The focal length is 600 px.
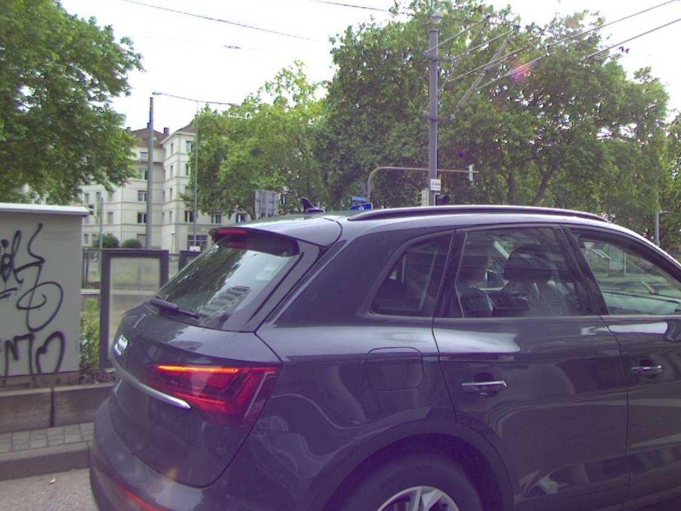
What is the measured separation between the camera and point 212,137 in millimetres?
63337

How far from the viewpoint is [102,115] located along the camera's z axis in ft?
106

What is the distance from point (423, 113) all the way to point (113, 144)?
23.6 metres

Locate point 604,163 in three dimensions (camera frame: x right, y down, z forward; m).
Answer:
(16.28, -5.46, 35.64)

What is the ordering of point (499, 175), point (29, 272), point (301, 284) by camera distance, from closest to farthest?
1. point (301, 284)
2. point (29, 272)
3. point (499, 175)

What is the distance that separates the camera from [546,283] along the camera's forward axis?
284cm

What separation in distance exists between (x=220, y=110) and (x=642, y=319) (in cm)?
6731

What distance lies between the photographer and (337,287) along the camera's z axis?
220 centimetres

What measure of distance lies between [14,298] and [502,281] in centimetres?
329

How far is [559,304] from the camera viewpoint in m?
2.76

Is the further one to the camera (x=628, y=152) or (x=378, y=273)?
(x=628, y=152)

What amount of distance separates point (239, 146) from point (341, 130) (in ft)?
60.1

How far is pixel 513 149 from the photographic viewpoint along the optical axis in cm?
3476

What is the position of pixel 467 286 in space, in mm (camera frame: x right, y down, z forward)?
(796, 185, 3686)

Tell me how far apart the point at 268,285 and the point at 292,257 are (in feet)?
0.67

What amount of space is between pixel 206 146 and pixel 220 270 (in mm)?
64250

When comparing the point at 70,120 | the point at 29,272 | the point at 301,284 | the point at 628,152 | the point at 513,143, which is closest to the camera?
the point at 301,284

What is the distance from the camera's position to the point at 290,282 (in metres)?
2.14

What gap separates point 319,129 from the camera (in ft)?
145

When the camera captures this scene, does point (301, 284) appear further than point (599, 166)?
No

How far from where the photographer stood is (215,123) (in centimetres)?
6655

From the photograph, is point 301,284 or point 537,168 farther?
point 537,168

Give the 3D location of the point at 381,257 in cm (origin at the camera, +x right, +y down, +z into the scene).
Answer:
(16, 1, 231)
